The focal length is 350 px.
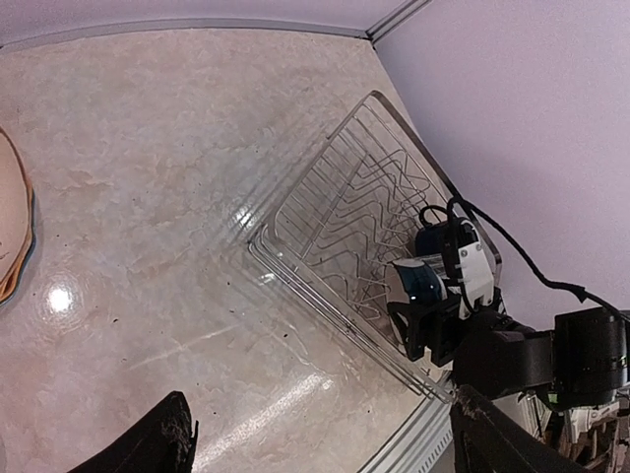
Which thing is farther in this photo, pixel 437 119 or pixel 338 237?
pixel 437 119

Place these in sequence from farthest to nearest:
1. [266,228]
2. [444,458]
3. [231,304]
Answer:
[444,458] → [266,228] → [231,304]

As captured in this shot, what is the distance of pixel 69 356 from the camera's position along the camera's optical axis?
0.869 feet

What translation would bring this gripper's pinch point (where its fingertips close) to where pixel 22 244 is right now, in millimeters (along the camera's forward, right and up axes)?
(123, -246, 44)

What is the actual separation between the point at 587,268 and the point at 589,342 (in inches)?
21.10

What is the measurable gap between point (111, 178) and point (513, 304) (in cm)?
89.4

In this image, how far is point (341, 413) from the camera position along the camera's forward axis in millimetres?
434

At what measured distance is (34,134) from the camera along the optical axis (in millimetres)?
283

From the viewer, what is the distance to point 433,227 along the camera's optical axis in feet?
1.85

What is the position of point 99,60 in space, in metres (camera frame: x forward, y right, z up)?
(0.344, -0.275, 0.225)

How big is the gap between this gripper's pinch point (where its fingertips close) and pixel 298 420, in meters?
0.35

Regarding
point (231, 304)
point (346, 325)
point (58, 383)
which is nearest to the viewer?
point (58, 383)

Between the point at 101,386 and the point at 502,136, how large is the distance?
81.5cm

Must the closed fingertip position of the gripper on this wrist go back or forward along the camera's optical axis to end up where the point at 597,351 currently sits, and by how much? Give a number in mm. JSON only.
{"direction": "forward", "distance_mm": 113}

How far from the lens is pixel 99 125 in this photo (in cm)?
33.4

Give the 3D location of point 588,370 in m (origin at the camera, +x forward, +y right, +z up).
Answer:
(0.206, 0.220, -0.107)

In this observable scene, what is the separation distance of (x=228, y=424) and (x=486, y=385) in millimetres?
275

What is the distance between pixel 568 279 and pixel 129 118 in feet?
2.86

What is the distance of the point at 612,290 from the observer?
563 mm

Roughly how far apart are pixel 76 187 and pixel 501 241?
842 millimetres

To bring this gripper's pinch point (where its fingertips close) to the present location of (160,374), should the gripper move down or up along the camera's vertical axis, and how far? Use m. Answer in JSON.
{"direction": "down", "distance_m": 0.092}

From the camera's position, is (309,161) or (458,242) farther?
(309,161)

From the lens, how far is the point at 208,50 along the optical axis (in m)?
0.45

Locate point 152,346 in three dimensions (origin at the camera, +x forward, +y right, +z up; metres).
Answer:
(0.320, -0.169, -0.112)

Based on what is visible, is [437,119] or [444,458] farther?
[437,119]

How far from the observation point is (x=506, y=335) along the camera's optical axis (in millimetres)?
227

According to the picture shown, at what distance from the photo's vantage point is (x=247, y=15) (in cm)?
52.4
